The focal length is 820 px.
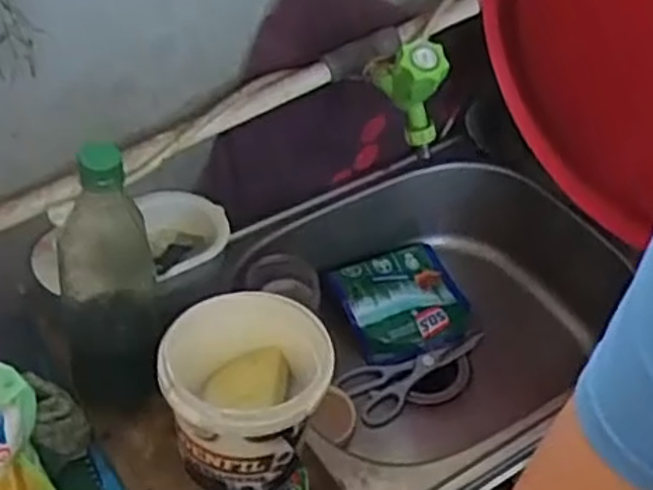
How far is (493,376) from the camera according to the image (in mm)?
990

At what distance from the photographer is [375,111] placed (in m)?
0.954

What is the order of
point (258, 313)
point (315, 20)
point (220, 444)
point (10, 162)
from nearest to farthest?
point (220, 444) < point (258, 313) < point (10, 162) < point (315, 20)

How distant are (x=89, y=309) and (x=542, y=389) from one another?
54.2cm

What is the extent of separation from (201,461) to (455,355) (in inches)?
16.82

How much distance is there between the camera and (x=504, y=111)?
1.012 m

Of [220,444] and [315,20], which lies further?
[315,20]

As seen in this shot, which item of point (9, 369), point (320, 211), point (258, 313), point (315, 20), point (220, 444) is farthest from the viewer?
point (320, 211)

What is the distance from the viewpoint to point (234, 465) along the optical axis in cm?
64.4

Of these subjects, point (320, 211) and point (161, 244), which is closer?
point (161, 244)

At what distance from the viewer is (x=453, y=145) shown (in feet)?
3.357

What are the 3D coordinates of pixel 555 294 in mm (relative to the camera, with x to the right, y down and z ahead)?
(280, 61, 1004)

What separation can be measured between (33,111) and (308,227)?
37.8cm

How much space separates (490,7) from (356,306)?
37.7cm

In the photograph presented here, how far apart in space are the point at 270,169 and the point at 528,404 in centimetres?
41.2

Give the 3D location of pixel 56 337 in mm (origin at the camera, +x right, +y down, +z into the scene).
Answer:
(-248, 85, 754)

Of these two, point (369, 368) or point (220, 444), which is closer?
point (220, 444)

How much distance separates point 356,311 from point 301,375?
0.952 ft

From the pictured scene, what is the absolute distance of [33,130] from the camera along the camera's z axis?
0.725 meters

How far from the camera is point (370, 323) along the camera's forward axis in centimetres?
99.9

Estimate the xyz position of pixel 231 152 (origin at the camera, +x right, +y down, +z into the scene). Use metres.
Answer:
(-0.100, -0.096, 0.867)

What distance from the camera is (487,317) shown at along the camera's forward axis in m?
1.035

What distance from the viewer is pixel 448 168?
40.77 inches
